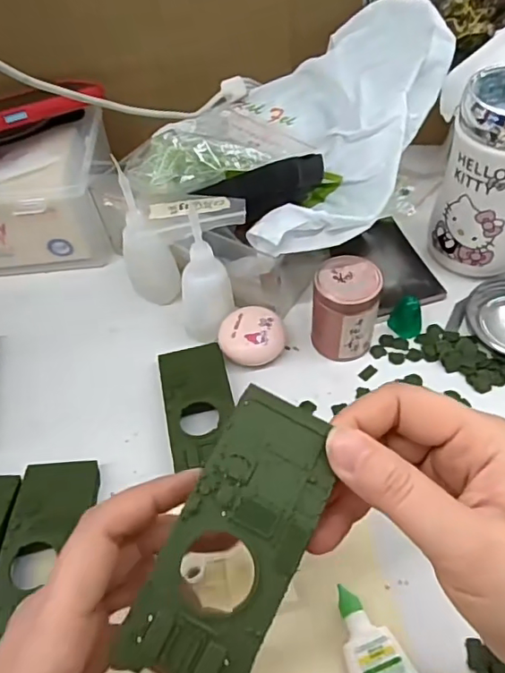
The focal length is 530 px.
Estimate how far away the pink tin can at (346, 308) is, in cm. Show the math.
Edge pixels: (349, 255), (344, 361)
True size ≈ 7.5 cm
Size in pixels = √((349 − 344)² + (361 − 255)²) = 106 px
Depth = focal length × true size / size in pixels = 530 × 7.5 / 106 = 37.5 cm
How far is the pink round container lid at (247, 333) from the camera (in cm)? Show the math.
Edge pixels: (217, 336), (285, 336)
True size ≈ 5.0 cm
Size in pixels = 285 − 217 = 68 px
Depth = focal length × true size / size in pixels = 530 × 5.0 / 68 = 39.0 cm
